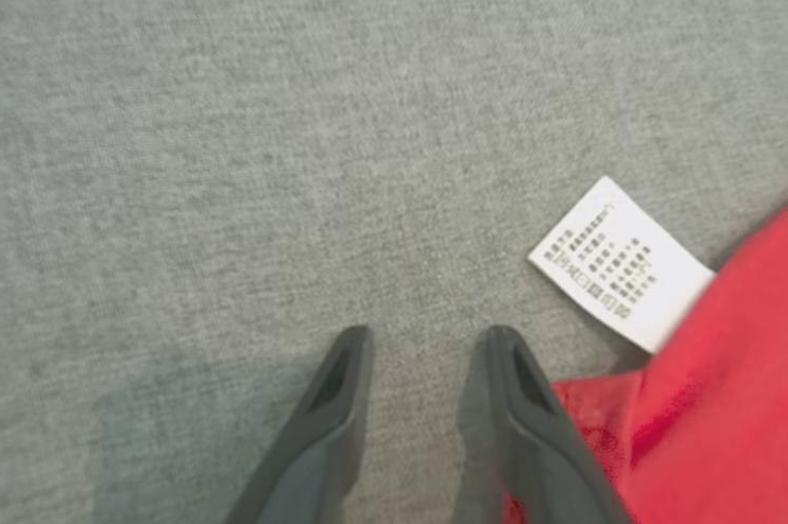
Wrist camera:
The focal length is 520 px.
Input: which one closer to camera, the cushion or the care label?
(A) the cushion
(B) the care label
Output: A
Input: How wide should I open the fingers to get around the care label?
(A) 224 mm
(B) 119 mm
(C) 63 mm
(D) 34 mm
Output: D
